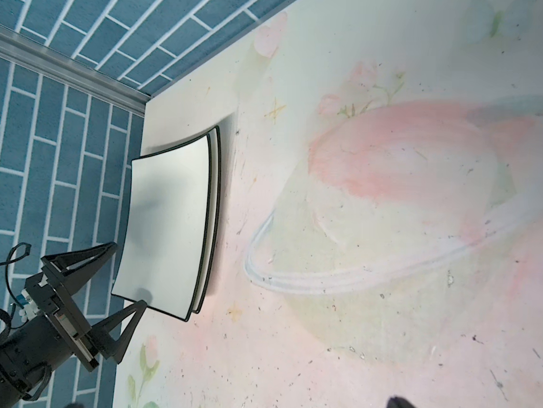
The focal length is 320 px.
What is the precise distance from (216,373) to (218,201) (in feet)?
0.644

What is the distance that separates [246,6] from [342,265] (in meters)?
0.342

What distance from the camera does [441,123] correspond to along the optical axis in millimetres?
262

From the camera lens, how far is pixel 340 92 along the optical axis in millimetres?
325

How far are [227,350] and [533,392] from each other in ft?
0.860

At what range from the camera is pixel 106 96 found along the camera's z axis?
60.2 cm

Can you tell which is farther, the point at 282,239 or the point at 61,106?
the point at 61,106

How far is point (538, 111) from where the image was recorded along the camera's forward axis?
22.8 centimetres

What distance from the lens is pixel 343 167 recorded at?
0.307 m

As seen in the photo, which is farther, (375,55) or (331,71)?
(331,71)

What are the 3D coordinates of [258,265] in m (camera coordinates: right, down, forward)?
(-0.016, 0.065, 0.351)

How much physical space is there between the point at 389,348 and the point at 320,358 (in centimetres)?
6.2

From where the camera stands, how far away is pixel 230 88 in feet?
1.447

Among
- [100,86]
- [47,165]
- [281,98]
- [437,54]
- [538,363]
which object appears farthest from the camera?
[100,86]

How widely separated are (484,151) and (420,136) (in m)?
0.044

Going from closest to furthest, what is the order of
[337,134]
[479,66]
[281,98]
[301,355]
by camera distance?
1. [479,66]
2. [301,355]
3. [337,134]
4. [281,98]

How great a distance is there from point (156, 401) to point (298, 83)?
0.436 m

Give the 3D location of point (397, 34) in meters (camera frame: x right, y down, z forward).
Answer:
(0.103, -0.132, 0.300)

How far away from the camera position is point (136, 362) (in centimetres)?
47.9

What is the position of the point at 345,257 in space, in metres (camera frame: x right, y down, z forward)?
(0.062, 0.045, 0.288)

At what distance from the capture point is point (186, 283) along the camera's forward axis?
15.35 inches

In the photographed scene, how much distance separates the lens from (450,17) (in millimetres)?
275

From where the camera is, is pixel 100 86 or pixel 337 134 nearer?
pixel 337 134
